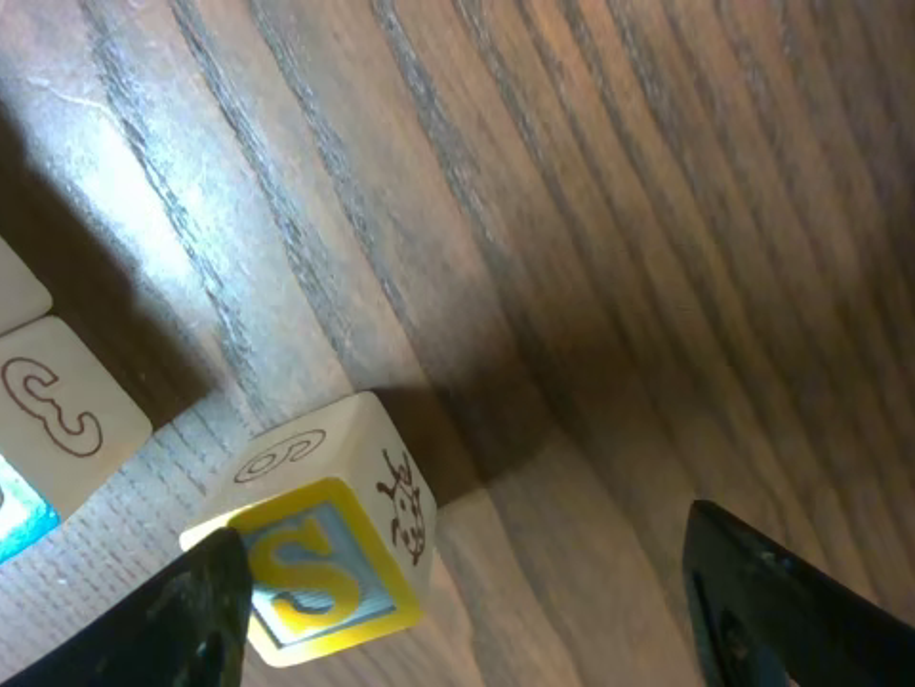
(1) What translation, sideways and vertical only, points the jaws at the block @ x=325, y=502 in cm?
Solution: left by 1.8 centimeters, up by 1.0 centimeters
